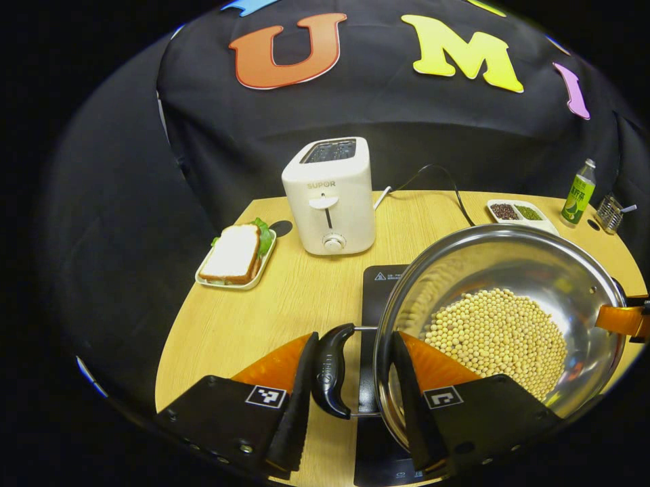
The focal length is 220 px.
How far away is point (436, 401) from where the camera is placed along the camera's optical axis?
0.051m

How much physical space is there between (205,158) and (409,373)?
0.677 meters

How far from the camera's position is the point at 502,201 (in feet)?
1.193

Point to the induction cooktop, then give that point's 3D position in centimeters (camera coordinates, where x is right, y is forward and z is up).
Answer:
(381, 283), at (6.3, 23.4, -5.2)

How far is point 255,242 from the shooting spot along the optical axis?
33.5 cm

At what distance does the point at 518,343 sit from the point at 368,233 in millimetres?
262

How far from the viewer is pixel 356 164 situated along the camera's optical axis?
0.812 ft

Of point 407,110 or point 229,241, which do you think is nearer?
point 229,241

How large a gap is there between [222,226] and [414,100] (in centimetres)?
70.0

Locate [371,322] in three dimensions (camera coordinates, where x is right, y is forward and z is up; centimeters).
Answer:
(4.4, 20.1, -9.0)

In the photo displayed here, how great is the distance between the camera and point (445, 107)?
1.170 feet

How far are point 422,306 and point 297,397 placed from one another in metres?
0.140

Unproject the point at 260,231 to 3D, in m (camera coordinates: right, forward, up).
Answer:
(-0.113, 0.363, 0.023)

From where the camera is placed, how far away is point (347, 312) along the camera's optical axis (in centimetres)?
25.9

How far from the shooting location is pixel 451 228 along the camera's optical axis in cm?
35.0

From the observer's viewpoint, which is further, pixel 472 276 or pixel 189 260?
pixel 189 260

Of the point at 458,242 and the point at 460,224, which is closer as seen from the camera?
the point at 458,242

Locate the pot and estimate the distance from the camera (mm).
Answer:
(504, 325), 148 mm

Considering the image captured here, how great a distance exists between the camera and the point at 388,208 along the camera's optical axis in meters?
0.430
